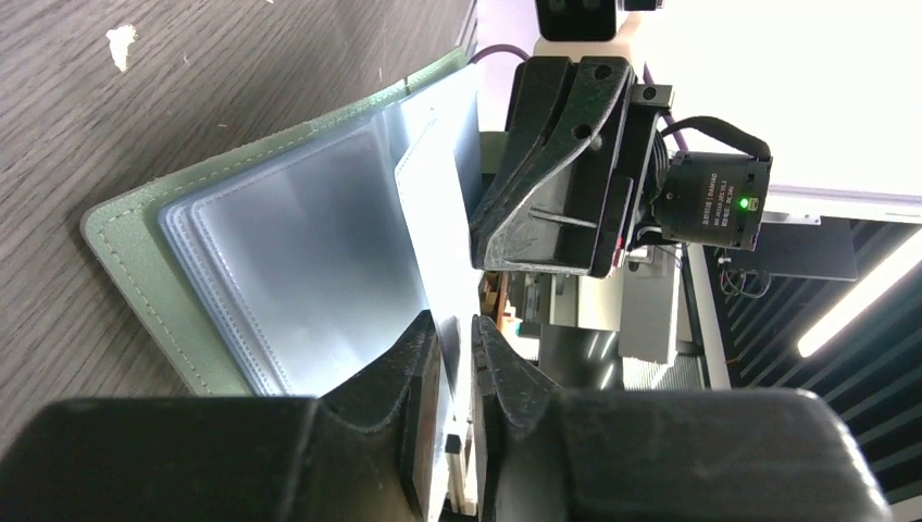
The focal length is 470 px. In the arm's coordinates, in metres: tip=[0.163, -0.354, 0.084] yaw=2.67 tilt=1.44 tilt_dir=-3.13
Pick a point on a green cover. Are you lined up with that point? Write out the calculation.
Green cover: pixel (120, 227)
Where the gripper would land if lowered vertically: (356, 313)
Offset right in the image ~ -0.048 m
Offset up in the image ~ 0.043 m
Image right, in the arm's axes = (cos(yaw), sin(yaw)) = (cos(2.67), sin(2.67)) = (-0.891, 0.454)
Image up, in the arm's axes = (-sin(yaw), cos(yaw)) = (-0.454, -0.891)
Move = offset right * image right + offset up * image up = -0.048 * (-0.891, 0.454) + 0.043 * (-0.454, -0.891) = (0.023, -0.060) m
Target = tip + move = (0.163, -0.354) + (0.023, -0.060) = (0.186, -0.414) m
Length of the move = sqrt(0.023**2 + (-0.060)**2) = 0.064 m
Lined up (within 0.02 m)? 0.064 >= 0.02, so no
